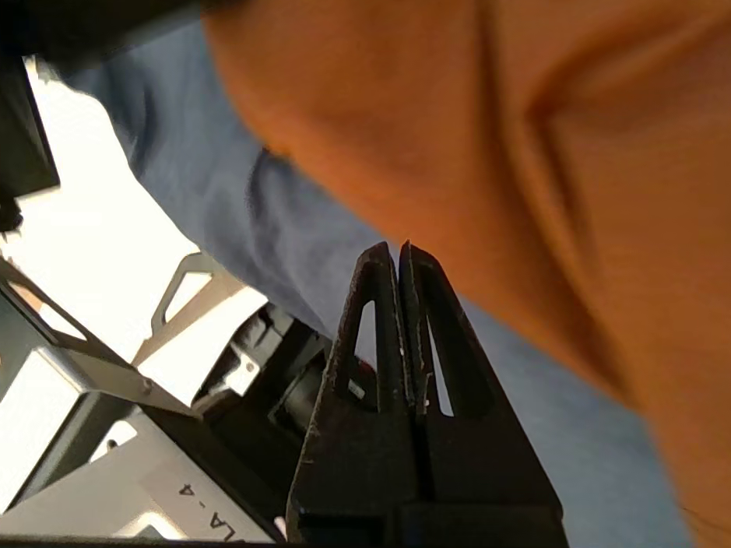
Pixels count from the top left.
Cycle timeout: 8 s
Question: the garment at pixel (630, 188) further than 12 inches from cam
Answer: No

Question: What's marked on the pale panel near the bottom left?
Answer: It has dark lettering that includes "LA - 4".

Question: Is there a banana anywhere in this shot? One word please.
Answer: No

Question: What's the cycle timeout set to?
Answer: The cycle timeout is set to 8 s.

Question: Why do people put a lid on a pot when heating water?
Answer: A lid traps heat and steam, so the water boils faster.

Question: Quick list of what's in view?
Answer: Orange fabric, blue-grey fabric, black gripper fingers, and some grey and black hardware on the left against a bright white background.

